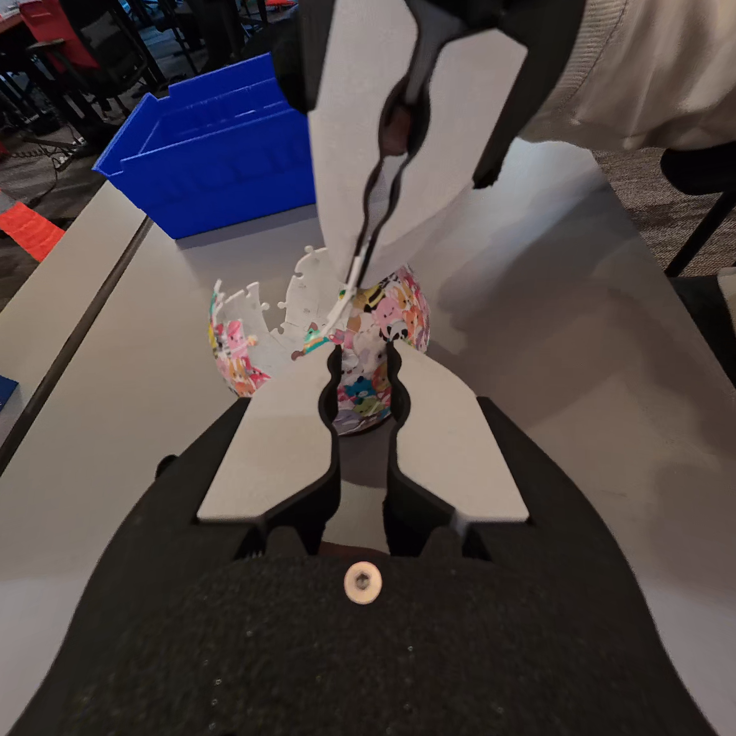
Q1. In this image, which is closer: the blue bin located at (215, 167) or point (320, 548)?
A1. point (320, 548)

Q2. Is the distance from the camera to the grey table located at (557, 398) greater than the distance to point (155, 503)? (yes/no)
A2. yes

Q3. What's the distance to point (388, 50) from the camera position in inches?
A3. 3.8 in

Q4. i need the depth for point (354, 543)
I need it in inches.
A4. 7.7 in

Q5. Which of point (547, 236) and point (501, 429) is at the greater distance from the camera?
A5. point (547, 236)

Q6. Find the distance between point (730, 45) and the camera. I need it in inches.
A6. 7.0 in

Q7. I need the actual distance from the blue bin located at (215, 167) to point (547, 236), not the on-screen one. I need it in inches.
A7. 14.0 in

